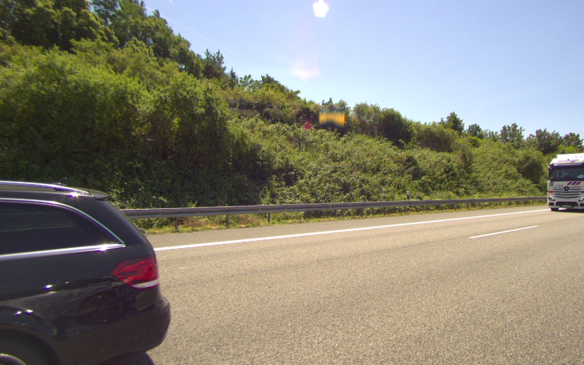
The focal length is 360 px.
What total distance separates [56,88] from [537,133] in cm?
8246

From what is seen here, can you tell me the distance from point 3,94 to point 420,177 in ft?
86.7

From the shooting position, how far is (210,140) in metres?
19.2

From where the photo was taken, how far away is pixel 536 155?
4537 centimetres

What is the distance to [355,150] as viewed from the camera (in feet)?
89.7

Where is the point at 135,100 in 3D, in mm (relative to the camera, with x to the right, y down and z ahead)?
(-7497, -3802, 17742)

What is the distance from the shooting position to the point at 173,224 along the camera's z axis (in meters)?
13.6

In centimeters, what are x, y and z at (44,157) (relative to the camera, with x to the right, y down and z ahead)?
(-968, -96, 1457)

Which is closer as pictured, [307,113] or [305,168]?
[305,168]

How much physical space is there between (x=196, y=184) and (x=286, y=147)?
6.96m

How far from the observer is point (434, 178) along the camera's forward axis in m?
29.8

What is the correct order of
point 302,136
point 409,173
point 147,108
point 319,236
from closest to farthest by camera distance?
1. point 319,236
2. point 147,108
3. point 302,136
4. point 409,173

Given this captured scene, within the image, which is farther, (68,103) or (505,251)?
(68,103)

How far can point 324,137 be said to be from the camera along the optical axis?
28.1 meters

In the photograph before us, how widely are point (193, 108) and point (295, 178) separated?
720cm

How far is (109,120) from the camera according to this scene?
16495 mm

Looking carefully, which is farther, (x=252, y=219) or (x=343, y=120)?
(x=343, y=120)

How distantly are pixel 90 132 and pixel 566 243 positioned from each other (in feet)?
57.9

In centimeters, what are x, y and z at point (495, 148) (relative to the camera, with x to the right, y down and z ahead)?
(2799, -452, 4838)

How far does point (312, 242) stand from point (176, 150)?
10880 millimetres

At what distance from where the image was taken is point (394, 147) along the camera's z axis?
1354 inches

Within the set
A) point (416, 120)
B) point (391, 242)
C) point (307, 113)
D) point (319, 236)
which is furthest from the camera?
point (416, 120)

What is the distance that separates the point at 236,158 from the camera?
1972 cm
